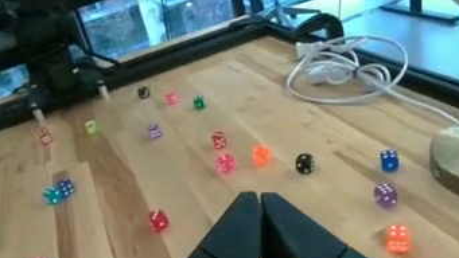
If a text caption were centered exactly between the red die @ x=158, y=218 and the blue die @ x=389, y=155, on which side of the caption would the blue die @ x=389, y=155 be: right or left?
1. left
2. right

2

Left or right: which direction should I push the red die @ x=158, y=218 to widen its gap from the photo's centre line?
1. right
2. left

2

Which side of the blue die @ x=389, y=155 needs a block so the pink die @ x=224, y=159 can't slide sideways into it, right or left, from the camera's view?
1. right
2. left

2

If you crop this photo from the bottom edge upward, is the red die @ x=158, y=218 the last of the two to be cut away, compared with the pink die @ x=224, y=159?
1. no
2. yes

1

